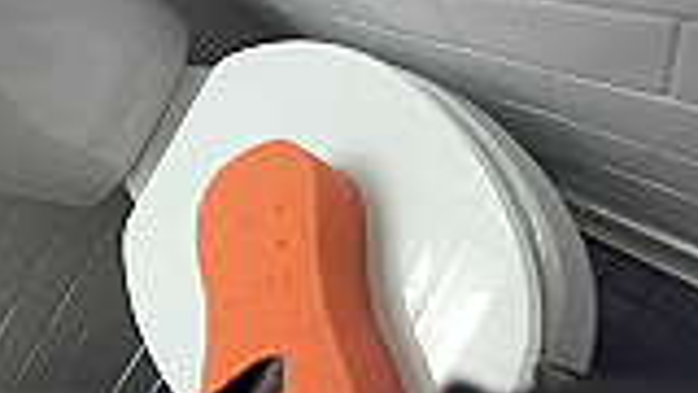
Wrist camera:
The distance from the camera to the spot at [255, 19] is 67.6 centimetres.
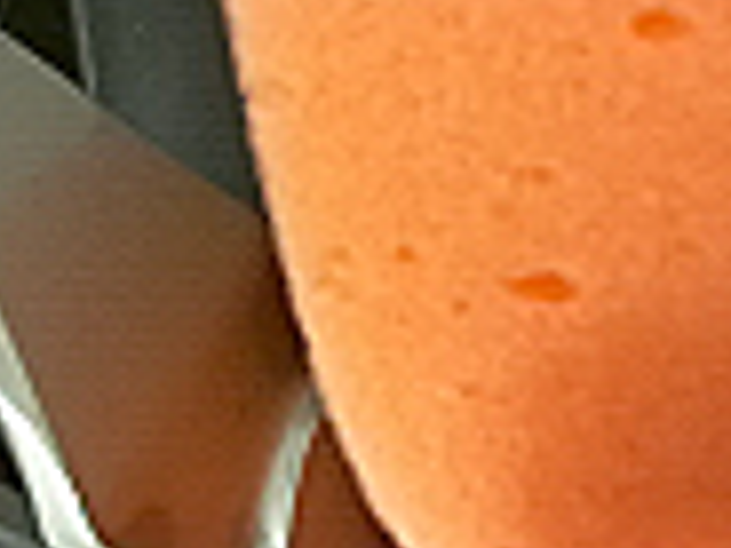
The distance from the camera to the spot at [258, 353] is 14.6 centimetres.
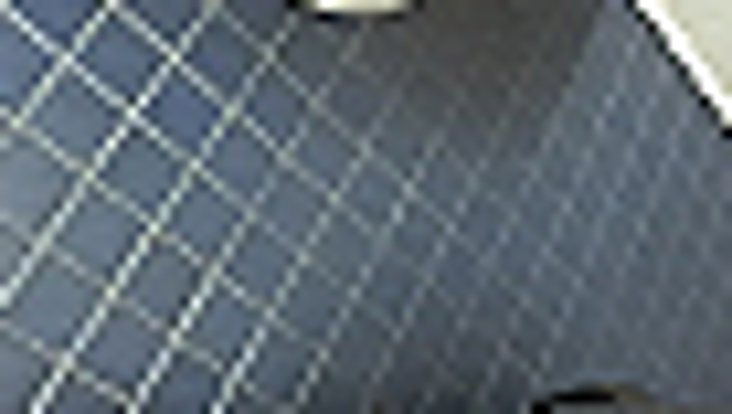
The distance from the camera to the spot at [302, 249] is 69.7 centimetres.
